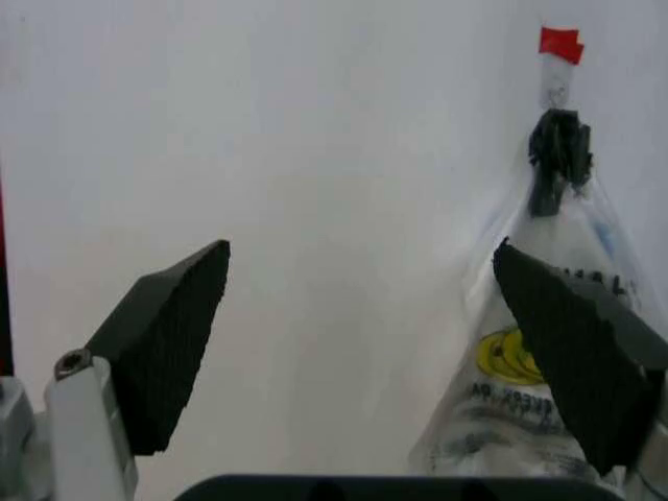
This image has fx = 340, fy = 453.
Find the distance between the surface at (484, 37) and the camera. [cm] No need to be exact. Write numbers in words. Forty-six centimetres.
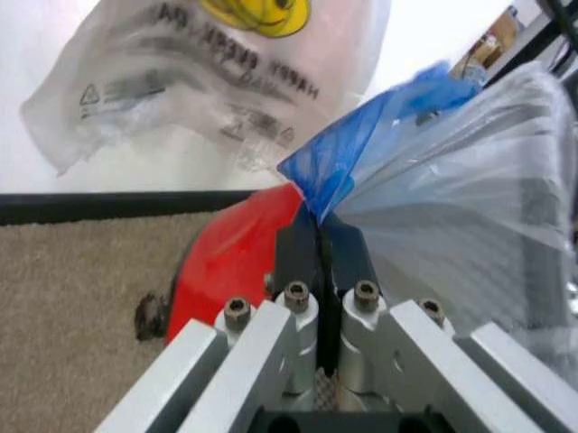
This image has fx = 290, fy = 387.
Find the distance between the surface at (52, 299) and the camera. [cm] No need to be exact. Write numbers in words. Forty centimetres.
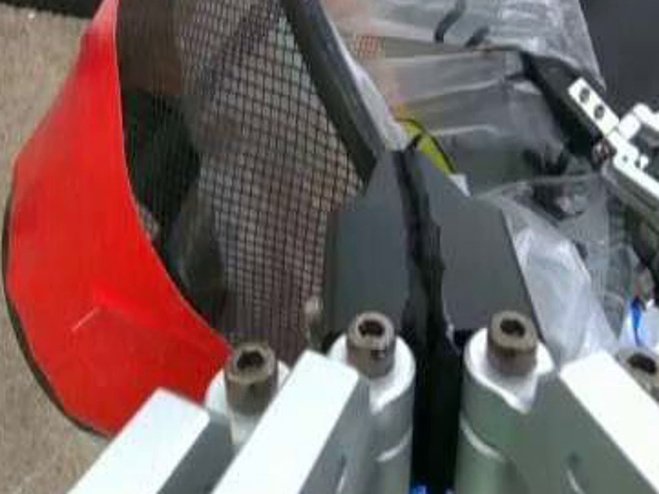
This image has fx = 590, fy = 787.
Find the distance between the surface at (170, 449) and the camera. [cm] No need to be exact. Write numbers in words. Eight centimetres.
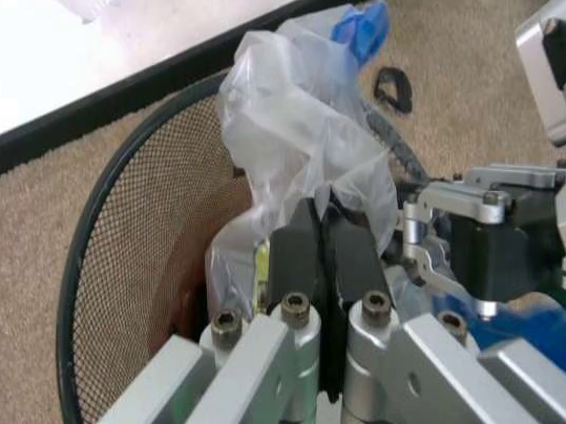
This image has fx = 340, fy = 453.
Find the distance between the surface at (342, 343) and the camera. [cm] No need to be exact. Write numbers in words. Nine centimetres.
